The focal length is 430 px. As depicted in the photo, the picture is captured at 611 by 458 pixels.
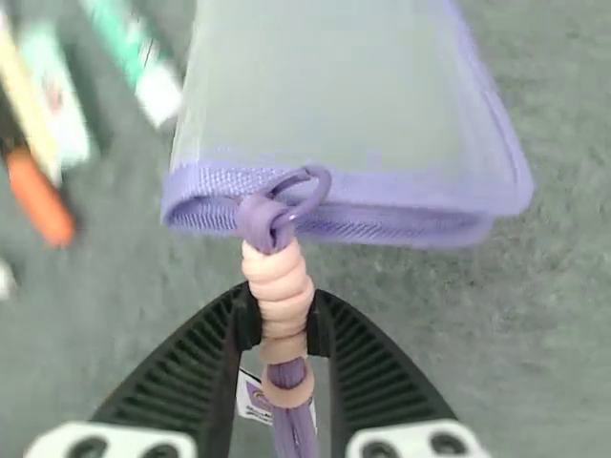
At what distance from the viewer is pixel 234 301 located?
0.117 meters

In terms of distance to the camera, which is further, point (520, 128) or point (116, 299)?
point (520, 128)

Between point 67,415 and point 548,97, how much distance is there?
0.325 metres

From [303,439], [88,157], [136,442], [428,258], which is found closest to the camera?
[136,442]

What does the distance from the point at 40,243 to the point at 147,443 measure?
0.588 ft

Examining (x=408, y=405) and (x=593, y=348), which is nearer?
(x=408, y=405)

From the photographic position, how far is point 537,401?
0.822 ft

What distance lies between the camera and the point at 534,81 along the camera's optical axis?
10.73 inches

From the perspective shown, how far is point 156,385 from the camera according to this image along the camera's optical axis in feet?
0.287

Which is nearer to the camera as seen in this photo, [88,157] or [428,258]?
[88,157]

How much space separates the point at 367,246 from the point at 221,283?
83 millimetres

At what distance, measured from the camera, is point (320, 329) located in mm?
116

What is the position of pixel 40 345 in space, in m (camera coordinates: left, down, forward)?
(0.133, 0.056, 0.209)

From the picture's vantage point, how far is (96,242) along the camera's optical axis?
0.716 ft

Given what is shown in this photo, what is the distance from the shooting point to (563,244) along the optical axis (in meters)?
0.265

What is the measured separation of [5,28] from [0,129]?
0.168ft

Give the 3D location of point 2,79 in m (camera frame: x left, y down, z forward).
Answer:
(0.157, -0.075, 0.215)

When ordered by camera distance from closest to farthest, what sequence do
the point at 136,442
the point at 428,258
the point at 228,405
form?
the point at 136,442
the point at 228,405
the point at 428,258

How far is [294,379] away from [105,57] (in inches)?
7.70

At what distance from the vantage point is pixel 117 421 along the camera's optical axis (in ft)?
0.256

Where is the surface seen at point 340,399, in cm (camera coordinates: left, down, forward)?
(-0.5, 3.5, 8.8)

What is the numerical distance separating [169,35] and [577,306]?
0.927 feet

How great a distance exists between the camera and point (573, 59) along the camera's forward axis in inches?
11.00
